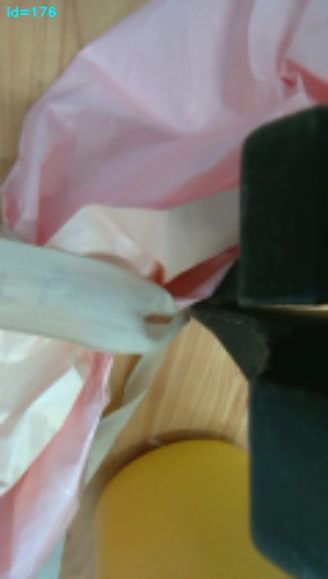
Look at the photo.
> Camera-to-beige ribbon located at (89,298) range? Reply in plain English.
It's about 9.0 cm away.
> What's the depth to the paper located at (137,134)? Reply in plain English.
Looks like 11.4 cm.
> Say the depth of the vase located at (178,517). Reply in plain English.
Maybe 15.3 cm.
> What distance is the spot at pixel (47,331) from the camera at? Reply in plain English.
Around 8.5 cm.
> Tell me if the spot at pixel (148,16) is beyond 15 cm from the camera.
no
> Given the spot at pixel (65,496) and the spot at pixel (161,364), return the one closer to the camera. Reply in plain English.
Pretty sure it's the spot at pixel (65,496).
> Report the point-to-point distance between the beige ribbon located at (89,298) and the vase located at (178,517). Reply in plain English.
My estimate is 13.7 cm.
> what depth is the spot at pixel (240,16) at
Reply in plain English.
I'd estimate 10.4 cm.
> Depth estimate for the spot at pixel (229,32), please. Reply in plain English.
I'd estimate 10.5 cm.
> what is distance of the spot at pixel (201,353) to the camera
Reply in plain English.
Its depth is about 17.4 cm.
